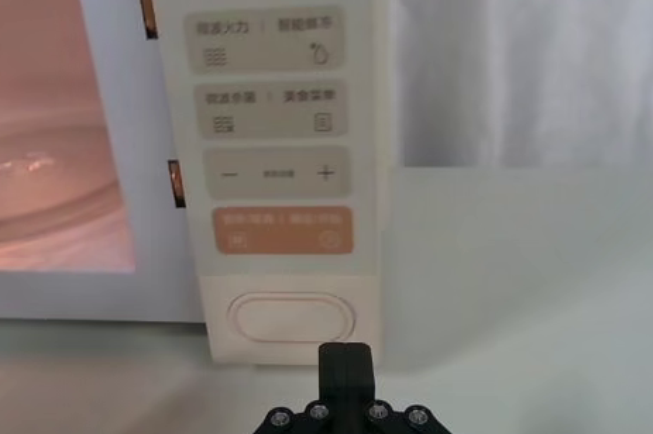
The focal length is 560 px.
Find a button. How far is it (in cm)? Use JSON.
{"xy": [265, 317], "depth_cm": 25.4}
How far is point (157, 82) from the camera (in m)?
0.213
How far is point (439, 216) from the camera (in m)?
0.411
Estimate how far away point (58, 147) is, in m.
0.442
